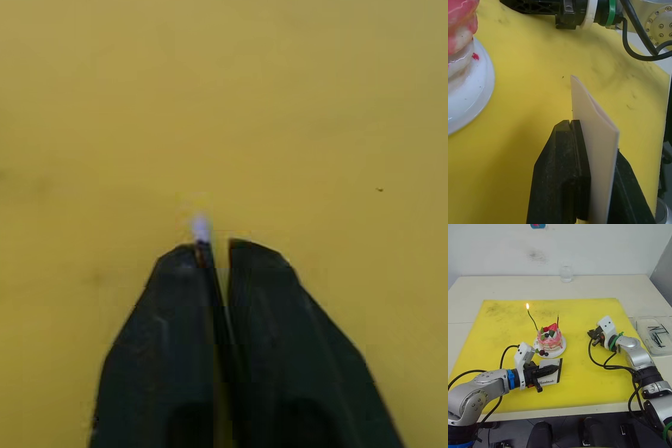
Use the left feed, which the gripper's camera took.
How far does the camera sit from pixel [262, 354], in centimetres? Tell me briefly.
The image puts pixel [262, 354] at a depth of 6.9 cm.
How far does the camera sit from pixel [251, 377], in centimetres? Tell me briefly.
The image puts pixel [251, 377] at a depth of 7.0 cm.
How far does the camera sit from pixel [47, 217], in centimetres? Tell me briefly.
The image puts pixel [47, 217] at a depth of 10.4 cm.
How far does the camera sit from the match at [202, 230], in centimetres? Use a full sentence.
The image puts the match at [202, 230] at a depth of 10.6 cm.
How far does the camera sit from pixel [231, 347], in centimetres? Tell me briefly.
The image puts pixel [231, 347] at a depth of 8.3 cm.
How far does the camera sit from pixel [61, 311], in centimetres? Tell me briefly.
The image puts pixel [61, 311] at a depth of 9.1 cm.
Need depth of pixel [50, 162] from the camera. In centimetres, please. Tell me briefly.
The distance between the lens and pixel [50, 162] is 11.3 cm.
